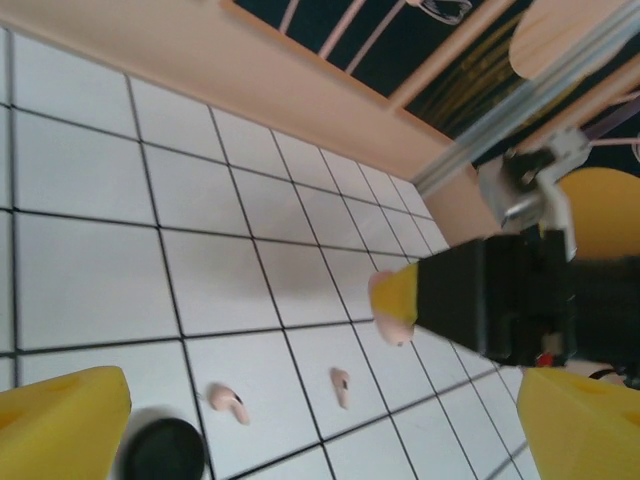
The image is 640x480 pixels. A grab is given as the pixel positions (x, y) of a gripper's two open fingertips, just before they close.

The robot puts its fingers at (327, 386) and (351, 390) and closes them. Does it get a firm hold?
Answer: Yes

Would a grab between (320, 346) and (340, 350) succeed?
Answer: No

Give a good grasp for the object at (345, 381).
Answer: [[320, 380], [358, 391]]

